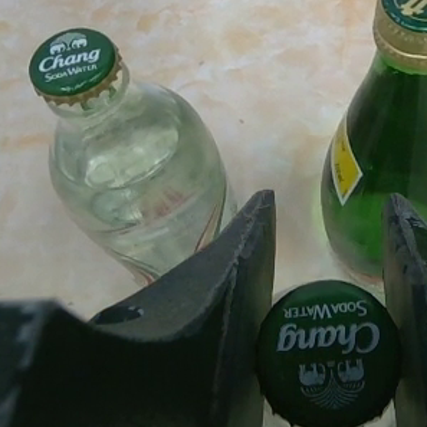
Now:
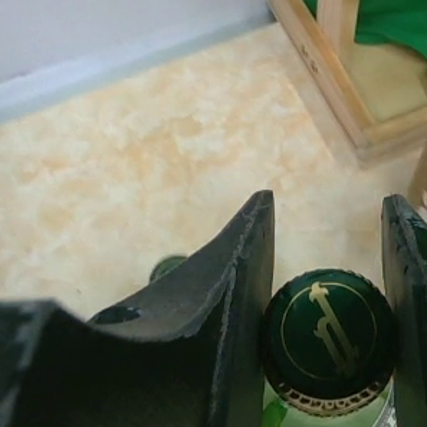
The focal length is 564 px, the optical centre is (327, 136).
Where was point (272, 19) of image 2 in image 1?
out of view
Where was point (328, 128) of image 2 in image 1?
out of view
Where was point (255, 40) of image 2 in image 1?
out of view
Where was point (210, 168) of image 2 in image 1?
out of view
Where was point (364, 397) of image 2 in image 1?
moved
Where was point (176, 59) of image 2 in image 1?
out of view
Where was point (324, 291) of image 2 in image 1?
moved
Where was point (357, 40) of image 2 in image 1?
out of view
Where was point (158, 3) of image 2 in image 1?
out of view
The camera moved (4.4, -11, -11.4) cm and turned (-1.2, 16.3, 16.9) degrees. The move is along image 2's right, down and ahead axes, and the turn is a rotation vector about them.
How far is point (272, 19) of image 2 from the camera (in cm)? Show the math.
Same point in image 1: out of view, so can't triangulate
Estimated depth ≈ 62.1 cm
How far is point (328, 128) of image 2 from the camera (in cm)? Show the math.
Same point in image 1: out of view, so can't triangulate
Estimated depth ≈ 53.9 cm
